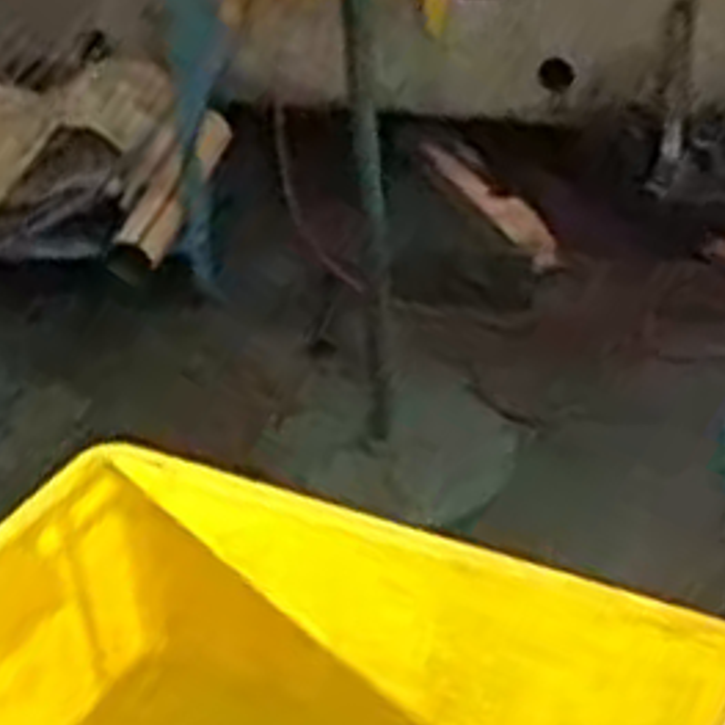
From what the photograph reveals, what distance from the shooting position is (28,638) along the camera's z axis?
2.633ft

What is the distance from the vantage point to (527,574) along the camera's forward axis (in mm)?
751

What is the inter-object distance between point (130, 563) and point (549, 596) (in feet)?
0.76

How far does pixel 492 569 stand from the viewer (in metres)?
0.76

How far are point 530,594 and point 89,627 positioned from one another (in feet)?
0.77

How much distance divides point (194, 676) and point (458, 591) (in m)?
0.17

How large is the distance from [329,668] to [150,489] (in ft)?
0.41

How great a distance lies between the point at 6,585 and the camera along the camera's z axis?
77.9cm

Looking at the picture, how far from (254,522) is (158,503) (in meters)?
0.06

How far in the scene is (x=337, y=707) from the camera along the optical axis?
0.83m

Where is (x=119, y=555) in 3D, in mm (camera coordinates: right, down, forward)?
(-124, 99, 865)

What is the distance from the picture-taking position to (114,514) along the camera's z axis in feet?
2.81

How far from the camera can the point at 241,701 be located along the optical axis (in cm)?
85.3

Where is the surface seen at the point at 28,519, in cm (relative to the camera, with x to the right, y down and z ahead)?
(-15.5, 7.3, 79.2)

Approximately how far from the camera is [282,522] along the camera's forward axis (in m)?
0.79

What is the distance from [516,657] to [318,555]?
0.10 metres

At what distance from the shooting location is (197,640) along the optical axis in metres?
0.87

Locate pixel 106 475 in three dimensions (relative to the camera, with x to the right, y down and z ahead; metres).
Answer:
(-0.125, 0.056, 0.833)
